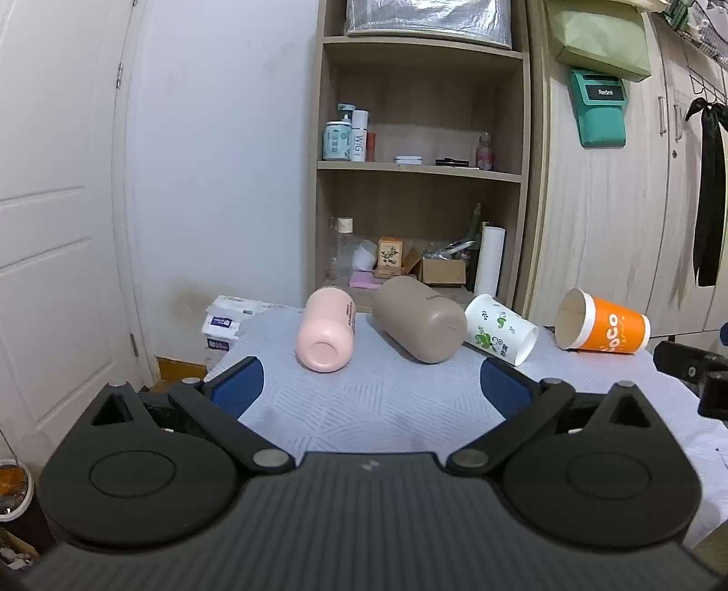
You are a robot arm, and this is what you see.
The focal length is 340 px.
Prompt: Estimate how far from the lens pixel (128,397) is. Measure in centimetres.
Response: 7.3

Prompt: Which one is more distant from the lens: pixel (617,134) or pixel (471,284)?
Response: pixel (471,284)

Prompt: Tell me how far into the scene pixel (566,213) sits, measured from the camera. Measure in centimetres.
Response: 63.1

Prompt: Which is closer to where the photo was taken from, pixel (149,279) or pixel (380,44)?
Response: pixel (380,44)

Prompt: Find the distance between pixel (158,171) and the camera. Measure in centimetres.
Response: 105.8

